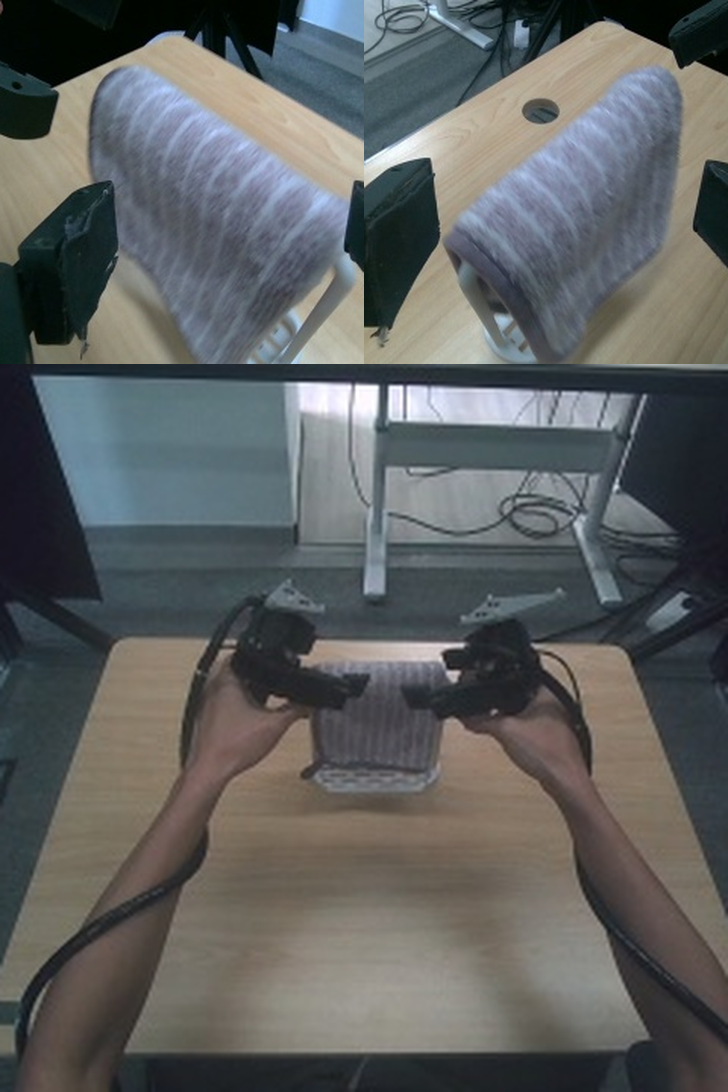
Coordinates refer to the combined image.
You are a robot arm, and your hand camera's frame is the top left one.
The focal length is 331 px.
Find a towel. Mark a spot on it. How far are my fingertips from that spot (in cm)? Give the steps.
Where the fingertips would meet: at (228, 200), depth ≈ 11.2 cm
Towel: at (215, 228), depth ≈ 14.3 cm
Ahead = object depth − fingertip depth = 14.3 − 11.2 = 3.1 cm
Right of the fingertips ≈ -0.3 cm
Down from the fingertips ≈ 1.4 cm
Total distance = √(ahead² + right² + down²) = √(3.1² + (-0.3)² + 1.4²) = 3.4 cm
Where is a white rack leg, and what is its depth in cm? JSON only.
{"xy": [324, 308], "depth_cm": 13.6}
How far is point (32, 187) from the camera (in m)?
0.383
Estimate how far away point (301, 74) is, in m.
1.524
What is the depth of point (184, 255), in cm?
16.6
